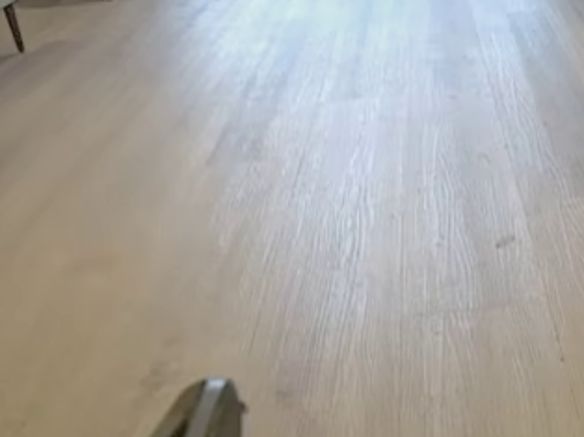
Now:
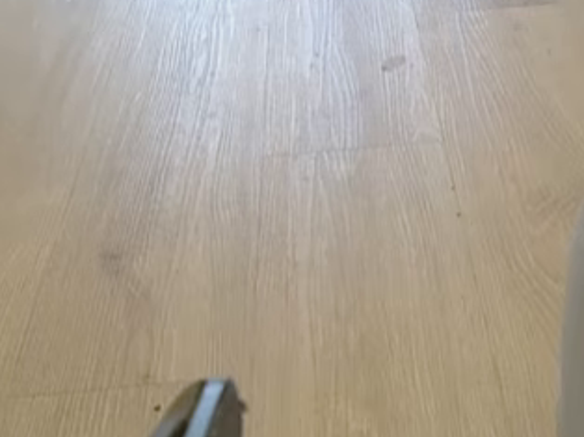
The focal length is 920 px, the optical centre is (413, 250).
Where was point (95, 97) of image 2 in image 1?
[264, 272]
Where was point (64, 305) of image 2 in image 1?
[249, 431]
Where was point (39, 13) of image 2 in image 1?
[216, 208]
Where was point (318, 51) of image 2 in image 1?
[443, 233]
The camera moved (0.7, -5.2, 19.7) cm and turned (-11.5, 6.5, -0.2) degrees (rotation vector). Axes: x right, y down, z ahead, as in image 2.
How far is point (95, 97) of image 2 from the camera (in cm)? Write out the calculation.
Match in image 1: (264, 272)
Lens distortion: small
Corrected for the turn = (264, 272) rotated by (11.5, -6.5, 0.2) degrees = (151, 83)
Parallax in x = 151 − 95 = 56 px
Pixels from centre = 151 − 413 = -262 px
Depth = (focal length × move right − pixels from centre × move ahead) / parallax = (920 × 0.7 − (-262) × 19.7) / 56 = (644 − (-5161.4)) / 56 = 5805.4 / 56 = 103.7 cm
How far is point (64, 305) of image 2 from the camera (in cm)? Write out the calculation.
Match in image 1: (249, 431)
Lens distortion: small
Corrected for the turn = (249, 431) rotated by (11.5, -6.5, 0.2) degrees = (142, 245)
Parallax in x = 142 − 64 = 78 px
Pixels from centre = 142 − 413 = -271 px
Depth = (focal length × move right − pixels from centre × move ahead) / parallax = (920 × 0.7 − (-271) × 19.7) / 78 = (644 − (-5338.7)) / 78 = 5982.7 / 78 = 76.7 cm
